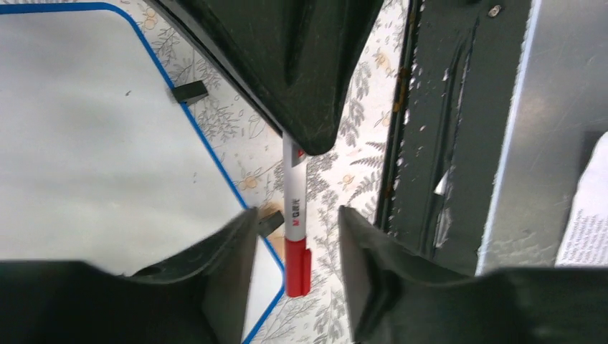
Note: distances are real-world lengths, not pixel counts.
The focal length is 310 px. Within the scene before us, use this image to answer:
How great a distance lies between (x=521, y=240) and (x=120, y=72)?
46.0cm

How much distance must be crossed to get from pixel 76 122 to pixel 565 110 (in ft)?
1.555

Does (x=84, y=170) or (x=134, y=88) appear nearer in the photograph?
(x=84, y=170)

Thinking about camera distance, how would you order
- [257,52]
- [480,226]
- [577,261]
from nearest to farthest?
[257,52]
[480,226]
[577,261]

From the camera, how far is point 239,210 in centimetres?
29.4

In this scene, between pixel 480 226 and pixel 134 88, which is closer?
pixel 134 88

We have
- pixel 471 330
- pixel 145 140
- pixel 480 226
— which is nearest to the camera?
pixel 471 330

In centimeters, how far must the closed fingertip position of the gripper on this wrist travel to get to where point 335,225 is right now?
20.1

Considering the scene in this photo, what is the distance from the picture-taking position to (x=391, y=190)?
0.344 metres

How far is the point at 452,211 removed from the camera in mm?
354

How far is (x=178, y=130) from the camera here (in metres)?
0.266

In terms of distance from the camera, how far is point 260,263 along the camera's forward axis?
29.8 cm

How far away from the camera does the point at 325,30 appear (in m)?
0.091

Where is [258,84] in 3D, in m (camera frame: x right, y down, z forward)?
(-0.013, -0.026, 0.088)

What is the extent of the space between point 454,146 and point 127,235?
324 millimetres

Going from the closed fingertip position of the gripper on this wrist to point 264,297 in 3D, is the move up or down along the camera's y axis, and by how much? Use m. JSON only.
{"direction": "down", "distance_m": 0.097}

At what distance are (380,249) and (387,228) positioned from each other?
0.72 inches

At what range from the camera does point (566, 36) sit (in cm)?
32.9

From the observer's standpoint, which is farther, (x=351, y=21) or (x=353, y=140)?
(x=353, y=140)

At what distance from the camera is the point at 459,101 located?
331 millimetres

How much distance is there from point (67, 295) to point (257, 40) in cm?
6.8

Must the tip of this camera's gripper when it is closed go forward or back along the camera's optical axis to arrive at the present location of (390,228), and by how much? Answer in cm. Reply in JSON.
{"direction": "back", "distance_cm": 3.9}

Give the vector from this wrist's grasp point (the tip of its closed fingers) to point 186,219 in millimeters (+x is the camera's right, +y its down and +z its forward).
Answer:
(-96, 18, 103)

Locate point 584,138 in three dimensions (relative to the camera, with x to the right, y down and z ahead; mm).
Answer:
(326, -43, 356)

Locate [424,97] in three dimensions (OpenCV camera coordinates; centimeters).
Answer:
(12.7, -8.2, 32.6)

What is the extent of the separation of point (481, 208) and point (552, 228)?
0.104 metres

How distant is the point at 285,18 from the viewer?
0.083m
